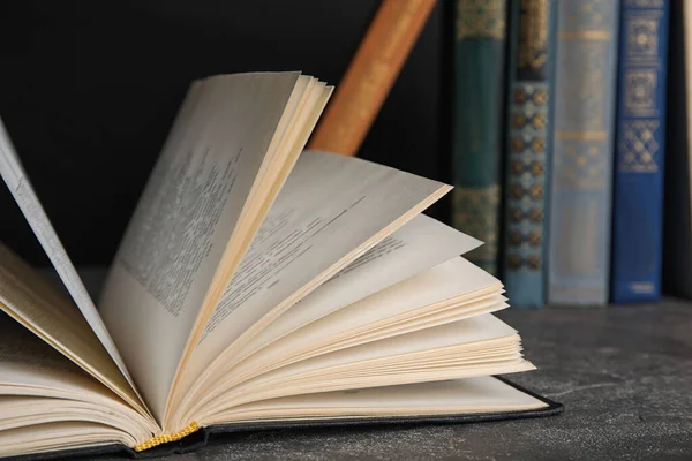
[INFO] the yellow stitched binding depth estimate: 57 cm.
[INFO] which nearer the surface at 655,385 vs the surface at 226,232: The surface at 226,232.
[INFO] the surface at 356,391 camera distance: 62 cm.
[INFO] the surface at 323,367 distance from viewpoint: 59 cm.
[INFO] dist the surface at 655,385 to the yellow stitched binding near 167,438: 25 cm.
